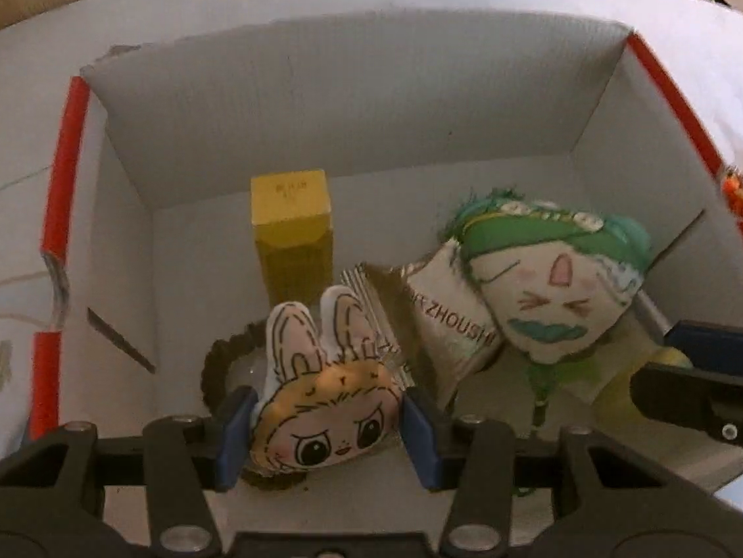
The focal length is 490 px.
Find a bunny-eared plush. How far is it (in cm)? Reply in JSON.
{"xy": [327, 414], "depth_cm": 12.3}
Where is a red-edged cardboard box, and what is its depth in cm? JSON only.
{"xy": [60, 203], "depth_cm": 14.3}
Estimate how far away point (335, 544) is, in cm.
6.0
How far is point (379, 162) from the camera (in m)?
0.26
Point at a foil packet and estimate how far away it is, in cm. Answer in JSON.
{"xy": [429, 328], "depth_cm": 19.5}
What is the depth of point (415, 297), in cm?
19.8
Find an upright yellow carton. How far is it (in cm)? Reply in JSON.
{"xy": [292, 236], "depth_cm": 17.5}
